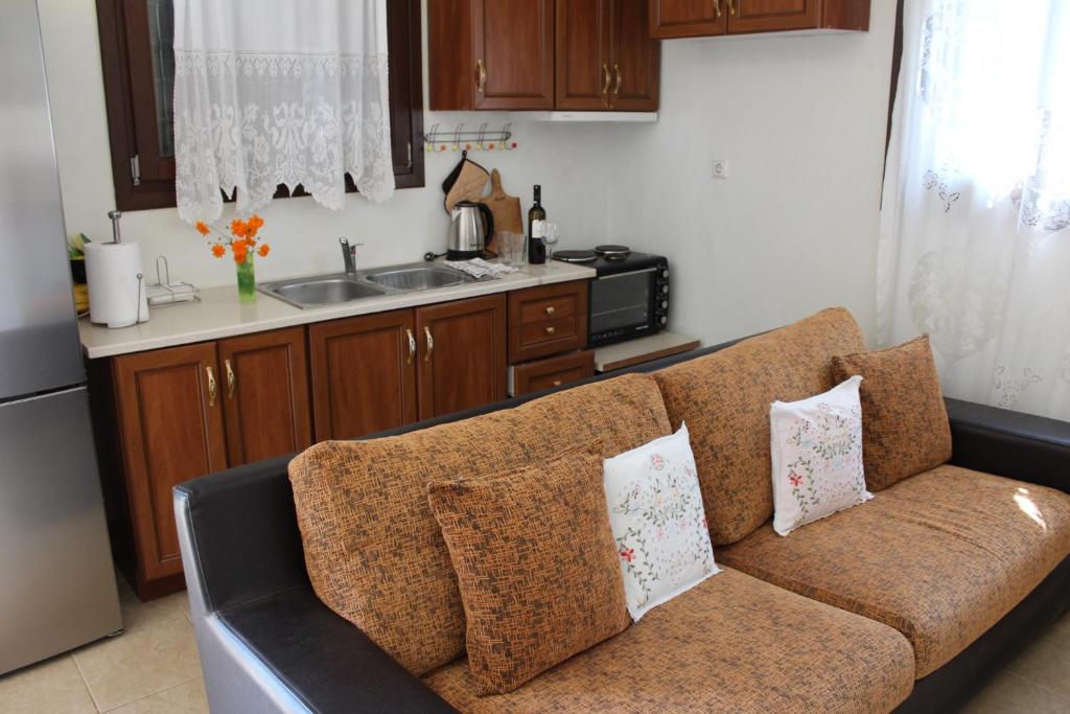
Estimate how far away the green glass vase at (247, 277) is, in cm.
328.7
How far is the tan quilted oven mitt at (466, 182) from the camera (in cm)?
406.2
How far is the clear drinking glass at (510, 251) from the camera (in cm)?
400.8
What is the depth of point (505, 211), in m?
4.195
